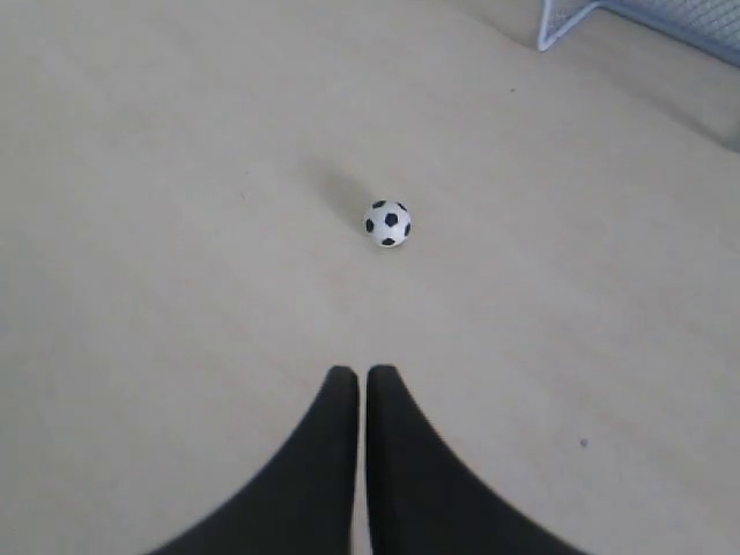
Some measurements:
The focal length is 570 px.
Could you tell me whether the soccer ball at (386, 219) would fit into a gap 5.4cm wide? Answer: Yes.
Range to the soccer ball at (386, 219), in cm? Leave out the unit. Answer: 41.5
